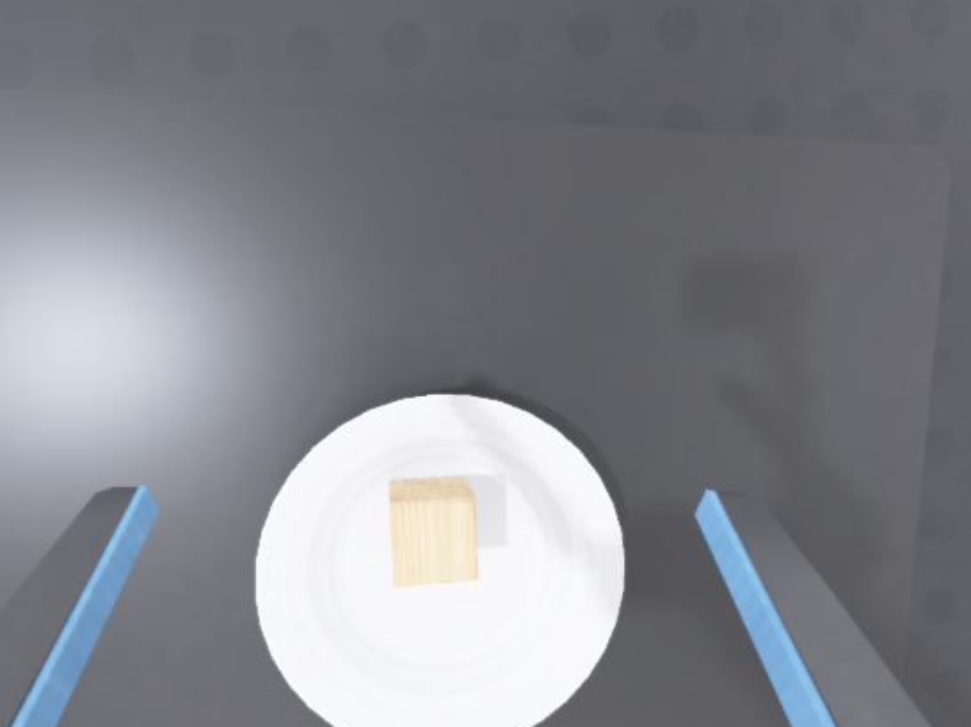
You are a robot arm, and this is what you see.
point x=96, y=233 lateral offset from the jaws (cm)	13 to the left
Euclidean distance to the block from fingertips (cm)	12
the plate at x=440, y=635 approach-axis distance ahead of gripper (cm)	6
